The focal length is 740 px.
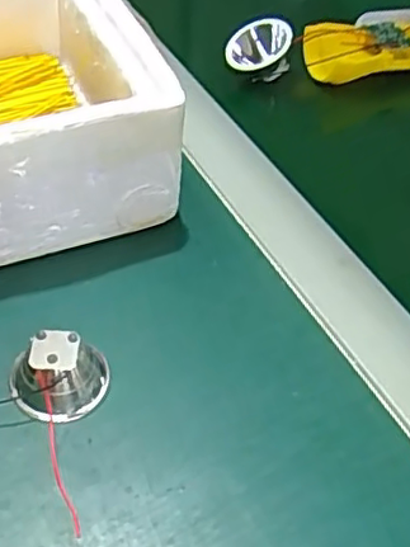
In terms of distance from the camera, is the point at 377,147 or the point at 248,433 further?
the point at 377,147

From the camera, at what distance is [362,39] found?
0.502 m

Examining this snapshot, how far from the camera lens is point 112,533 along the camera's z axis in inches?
11.08

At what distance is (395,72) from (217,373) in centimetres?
28.5

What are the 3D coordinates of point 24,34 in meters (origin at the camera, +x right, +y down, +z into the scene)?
(-0.108, -0.143, 0.434)

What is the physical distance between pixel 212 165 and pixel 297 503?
0.667 ft

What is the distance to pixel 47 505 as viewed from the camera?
28.8 centimetres

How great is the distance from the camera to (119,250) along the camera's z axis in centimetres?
38.9

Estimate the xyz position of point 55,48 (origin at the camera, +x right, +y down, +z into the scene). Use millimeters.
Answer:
(-91, -136, 442)

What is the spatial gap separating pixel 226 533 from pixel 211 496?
0.052ft

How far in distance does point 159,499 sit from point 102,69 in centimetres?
22.4

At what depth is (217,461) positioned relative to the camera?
305 mm

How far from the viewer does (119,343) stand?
34.2 cm

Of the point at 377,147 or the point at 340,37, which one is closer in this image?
the point at 340,37

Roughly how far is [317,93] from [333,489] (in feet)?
1.018

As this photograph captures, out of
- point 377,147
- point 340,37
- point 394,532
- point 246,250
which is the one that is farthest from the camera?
point 377,147

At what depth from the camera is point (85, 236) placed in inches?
14.90

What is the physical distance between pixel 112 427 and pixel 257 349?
0.250 ft

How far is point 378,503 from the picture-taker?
29.6cm

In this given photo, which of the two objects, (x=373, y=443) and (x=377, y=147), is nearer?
(x=373, y=443)

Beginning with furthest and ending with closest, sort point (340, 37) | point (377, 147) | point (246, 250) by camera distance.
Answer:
point (377, 147)
point (340, 37)
point (246, 250)

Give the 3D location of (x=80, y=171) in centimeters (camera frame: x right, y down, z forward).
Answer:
(-5.9, -4.8, 34.4)

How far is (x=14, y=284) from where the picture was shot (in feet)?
1.201
